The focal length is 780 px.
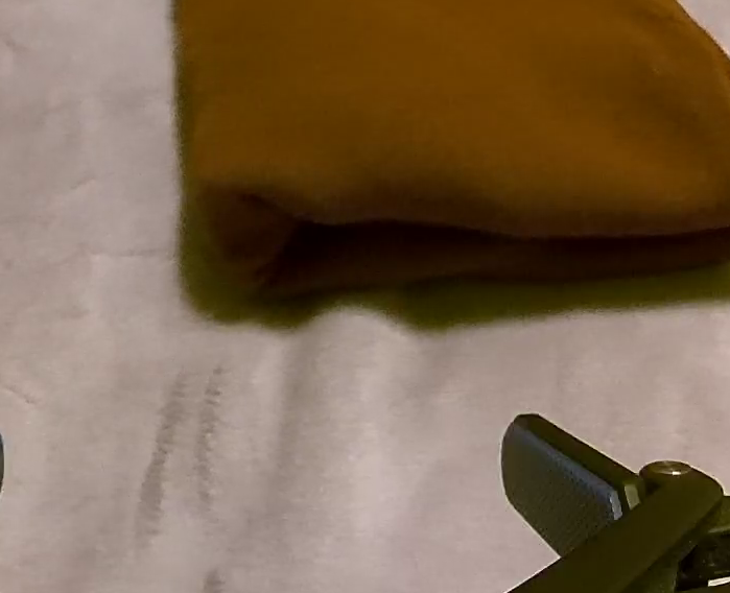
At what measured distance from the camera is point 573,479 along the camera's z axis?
0.113 m

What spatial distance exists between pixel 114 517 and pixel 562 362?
15.1 centimetres

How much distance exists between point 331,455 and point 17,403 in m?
0.097

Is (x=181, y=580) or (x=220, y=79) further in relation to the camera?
(x=220, y=79)

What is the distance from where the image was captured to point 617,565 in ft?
0.259

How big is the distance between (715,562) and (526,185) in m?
0.167

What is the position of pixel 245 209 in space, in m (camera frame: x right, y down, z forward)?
(-0.035, -0.026, 0.231)

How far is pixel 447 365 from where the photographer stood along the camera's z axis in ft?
0.830

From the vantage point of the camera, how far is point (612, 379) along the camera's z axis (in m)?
0.260

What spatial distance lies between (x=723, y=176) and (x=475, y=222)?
9.8 cm

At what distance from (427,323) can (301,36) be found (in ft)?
0.349

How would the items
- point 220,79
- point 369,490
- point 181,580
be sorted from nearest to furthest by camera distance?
1. point 181,580
2. point 369,490
3. point 220,79

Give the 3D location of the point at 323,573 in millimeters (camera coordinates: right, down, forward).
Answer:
(-10, 77, 209)

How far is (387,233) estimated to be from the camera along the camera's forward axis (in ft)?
0.819

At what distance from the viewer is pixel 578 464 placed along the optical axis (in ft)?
0.375

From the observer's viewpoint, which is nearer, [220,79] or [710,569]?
[710,569]

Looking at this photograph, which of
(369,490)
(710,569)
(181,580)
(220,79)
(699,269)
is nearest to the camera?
(710,569)

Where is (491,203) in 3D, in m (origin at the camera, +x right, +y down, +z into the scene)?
(0.039, -0.028, 0.239)

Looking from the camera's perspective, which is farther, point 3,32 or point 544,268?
point 3,32

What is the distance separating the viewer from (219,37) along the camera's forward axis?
273 millimetres

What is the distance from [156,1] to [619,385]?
264mm

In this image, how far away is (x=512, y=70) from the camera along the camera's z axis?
0.265m

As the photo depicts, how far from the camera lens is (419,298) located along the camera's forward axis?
0.265m
